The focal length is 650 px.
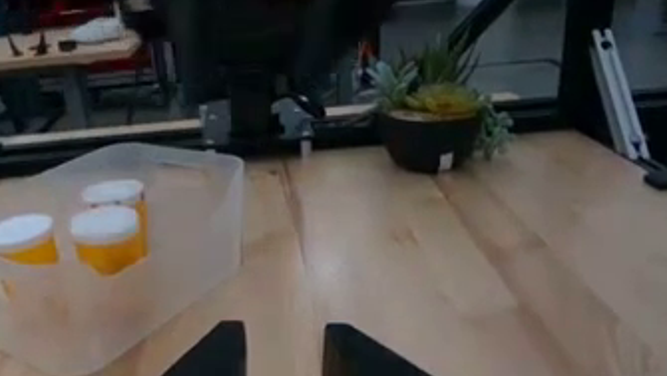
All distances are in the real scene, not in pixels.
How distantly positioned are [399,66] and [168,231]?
305 millimetres

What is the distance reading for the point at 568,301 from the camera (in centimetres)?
44.7

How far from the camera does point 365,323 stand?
0.42 meters

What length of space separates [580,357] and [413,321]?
0.323 ft

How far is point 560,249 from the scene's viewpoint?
51.9 cm

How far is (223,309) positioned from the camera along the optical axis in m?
0.44

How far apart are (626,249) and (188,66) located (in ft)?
1.20

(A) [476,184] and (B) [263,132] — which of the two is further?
(B) [263,132]

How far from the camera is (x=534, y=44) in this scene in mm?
4191

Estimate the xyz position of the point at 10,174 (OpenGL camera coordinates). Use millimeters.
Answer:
(-382, 18, -721)

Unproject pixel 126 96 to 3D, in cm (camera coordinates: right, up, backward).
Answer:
(-115.1, 50.9, -349.9)

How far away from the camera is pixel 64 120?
3.33 metres

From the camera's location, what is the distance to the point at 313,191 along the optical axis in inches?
25.23

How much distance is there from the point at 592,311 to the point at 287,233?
238mm

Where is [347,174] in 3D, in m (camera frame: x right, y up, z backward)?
(0.012, 0.013, -0.688)

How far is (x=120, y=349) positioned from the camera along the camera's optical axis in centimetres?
38.3

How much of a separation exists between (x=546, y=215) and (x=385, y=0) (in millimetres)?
306

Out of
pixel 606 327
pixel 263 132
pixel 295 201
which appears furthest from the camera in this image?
pixel 263 132

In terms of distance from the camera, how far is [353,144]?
779 millimetres

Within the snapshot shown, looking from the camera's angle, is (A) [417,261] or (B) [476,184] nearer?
(A) [417,261]

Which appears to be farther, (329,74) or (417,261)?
(417,261)

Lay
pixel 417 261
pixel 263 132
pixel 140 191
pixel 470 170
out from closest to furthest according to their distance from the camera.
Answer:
1. pixel 140 191
2. pixel 417 261
3. pixel 470 170
4. pixel 263 132

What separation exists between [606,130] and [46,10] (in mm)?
3458
